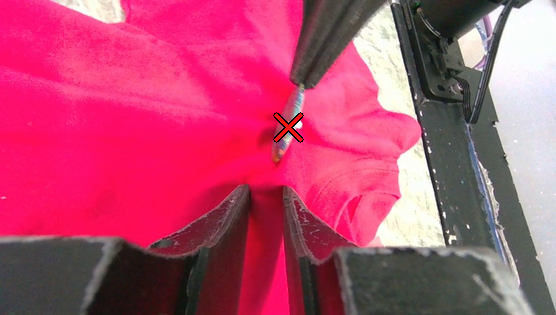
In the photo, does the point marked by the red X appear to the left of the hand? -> no
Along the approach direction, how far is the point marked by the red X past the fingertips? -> 2.0 centimetres forward.
